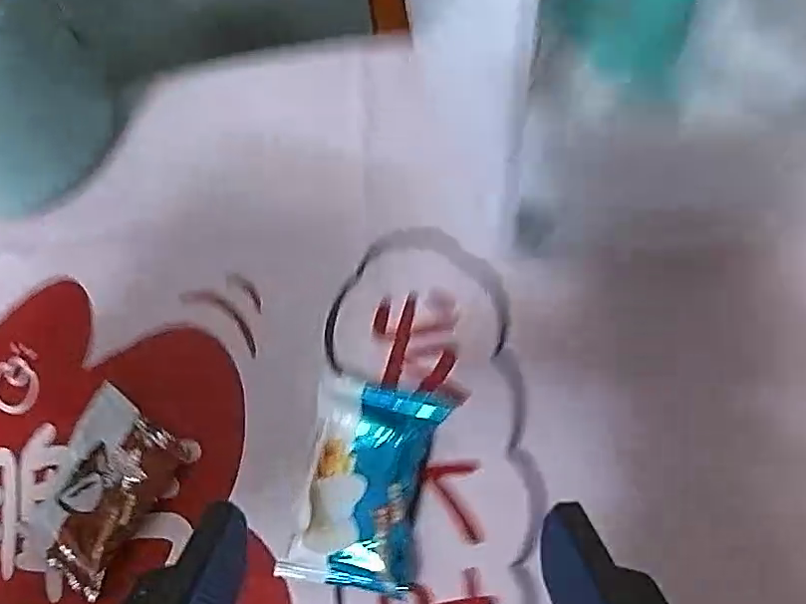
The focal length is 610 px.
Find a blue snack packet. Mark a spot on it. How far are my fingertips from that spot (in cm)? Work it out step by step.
Where the fingertips would meet: at (398, 521), depth ~ 12.9 cm
Blue snack packet: at (372, 444), depth ~ 22.1 cm
Ahead = object depth - fingertip depth = 22.1 - 12.9 = 9.2 cm
Right of the fingertips ~ -0.9 cm
Down from the fingertips ~ -0.4 cm
Distance = sqrt(ahead**2 + right**2 + down**2) = sqrt(9.2**2 + (-0.9)**2 + (-0.4)**2) = 9.3 cm
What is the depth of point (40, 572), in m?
0.229
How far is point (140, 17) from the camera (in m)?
0.325
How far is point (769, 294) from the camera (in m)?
0.243
